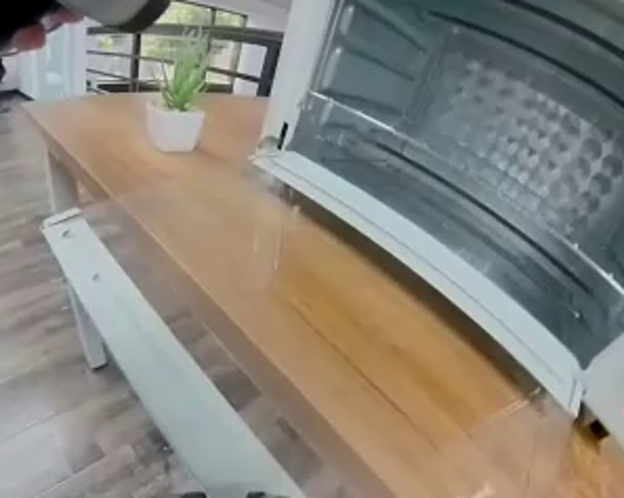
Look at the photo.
Where along the depth axis is the surface at (501, 375), counting from the camera (centimetres)? It's about 20.6 centimetres away.
What's the depth of the surface at (89, 419) in this frame (centimetres)? Maybe 66.1 centimetres.
What's the distance to the surface at (78, 400) from the camera position (centimetres)? 69.1 centimetres from the camera.
closer to camera: the surface at (11, 192) or the surface at (496, 356)? The surface at (496, 356) is the nearer one.
